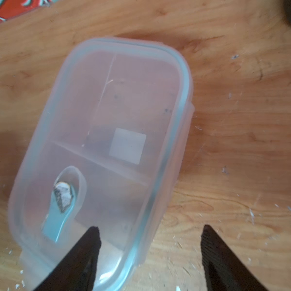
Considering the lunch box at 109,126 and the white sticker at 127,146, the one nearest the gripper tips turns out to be the white sticker.
